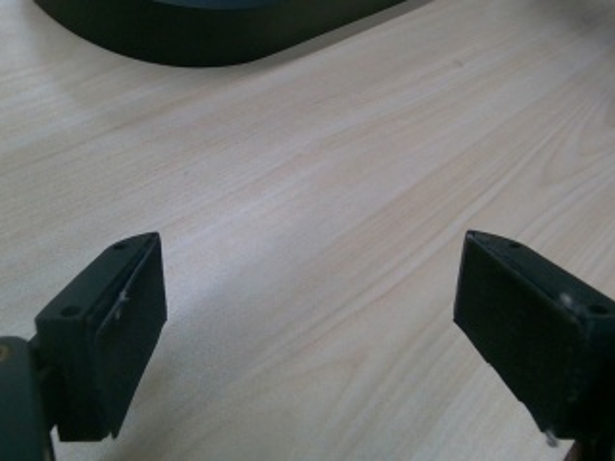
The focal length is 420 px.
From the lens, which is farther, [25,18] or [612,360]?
[25,18]

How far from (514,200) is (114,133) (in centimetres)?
17.9

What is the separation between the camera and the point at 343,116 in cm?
19.5

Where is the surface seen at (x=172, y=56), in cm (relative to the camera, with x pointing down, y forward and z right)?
(-7.3, 17.1, -5.7)

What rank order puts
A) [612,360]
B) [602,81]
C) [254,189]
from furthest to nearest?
[602,81]
[254,189]
[612,360]

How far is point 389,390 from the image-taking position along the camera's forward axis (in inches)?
5.63

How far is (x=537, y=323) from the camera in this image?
75mm

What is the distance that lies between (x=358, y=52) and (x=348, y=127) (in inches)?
2.10

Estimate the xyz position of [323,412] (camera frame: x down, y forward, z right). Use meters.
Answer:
(0.058, 0.133, 0.005)

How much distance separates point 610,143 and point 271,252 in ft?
0.712

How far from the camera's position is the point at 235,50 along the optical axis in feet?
0.591

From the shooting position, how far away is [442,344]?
15.7 cm

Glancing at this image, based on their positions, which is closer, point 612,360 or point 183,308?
point 612,360

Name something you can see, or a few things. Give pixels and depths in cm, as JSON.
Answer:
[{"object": "tray", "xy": [220, 29], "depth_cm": 16.6}]

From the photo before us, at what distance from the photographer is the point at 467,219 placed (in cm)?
19.0

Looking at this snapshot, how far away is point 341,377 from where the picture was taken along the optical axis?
0.458ft

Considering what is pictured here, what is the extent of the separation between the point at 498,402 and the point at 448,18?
22.0 cm

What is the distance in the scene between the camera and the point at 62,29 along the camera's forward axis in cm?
16.6
